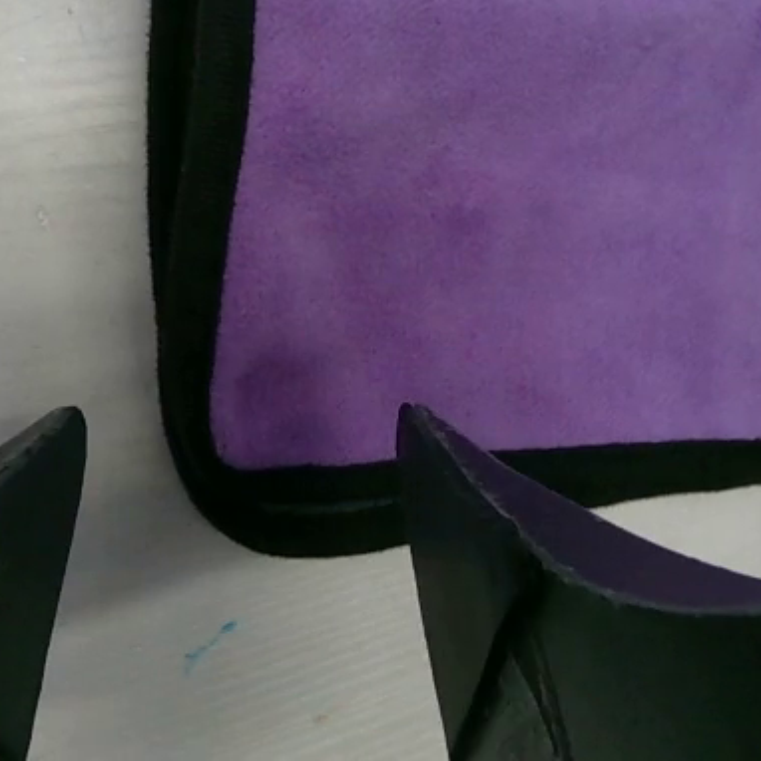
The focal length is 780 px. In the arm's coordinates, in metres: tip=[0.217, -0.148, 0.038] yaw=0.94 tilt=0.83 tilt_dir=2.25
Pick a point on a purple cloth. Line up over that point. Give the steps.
Purple cloth: pixel (576, 188)
Spot straight below the gripper: (222, 399)
Offset right in the picture ~ 0.092 m
Offset up in the picture ~ 0.049 m
Picture right, in the arm's axes = (cos(yaw), sin(yaw)) = (cos(0.94), sin(0.94)) = (0.590, 0.808)
Picture up, in the arm's axes = (-sin(yaw), cos(yaw)) = (-0.808, 0.590)
Move = offset right * picture right + offset up * picture up = 0.092 * (0.590, 0.808) + 0.049 * (-0.808, 0.590) = (0.015, 0.103) m
New position = tip + move = (0.217, -0.148) + (0.015, 0.103) = (0.232, -0.045) m
Length of the move = sqrt(0.015**2 + 0.103**2) = 0.104 m
Lined up before moving (within 0.02 m)? 0.104 >= 0.02, so no
